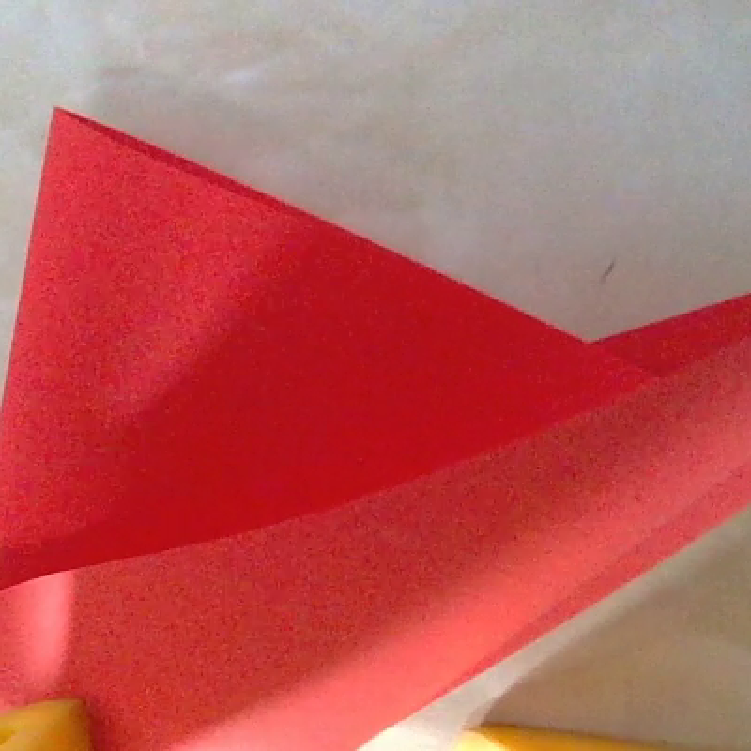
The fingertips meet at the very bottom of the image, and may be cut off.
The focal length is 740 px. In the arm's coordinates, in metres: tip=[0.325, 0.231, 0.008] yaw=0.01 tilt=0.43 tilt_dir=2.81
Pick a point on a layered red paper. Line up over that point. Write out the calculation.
Layered red paper: pixel (305, 479)
Spot straight below the gripper: (316, 737)
Gap right in the picture: about 0.000 m
Gap up in the picture: about 0.035 m
Picture right, in the arm's axes = (cos(yaw), sin(yaw)) = (cos(0.01), sin(0.01)) = (1.000, 0.010)
Picture up, in the arm's axes = (-sin(yaw), cos(yaw)) = (-0.010, 1.000)
Move = gap right * picture right + gap up * picture up = 0.000 * (1.000, 0.010) + 0.035 * (-0.010, 1.000) = (0.000, 0.035) m
Goal = tip + move = (0.325, 0.231) + (0.000, 0.035) = (0.325, 0.266) m
Distance to move = sqrt(0.000^2 + 0.035^2) = 0.035 m
Lined up to begin with (within 0.02 m)? 0.035 >= 0.02, so no
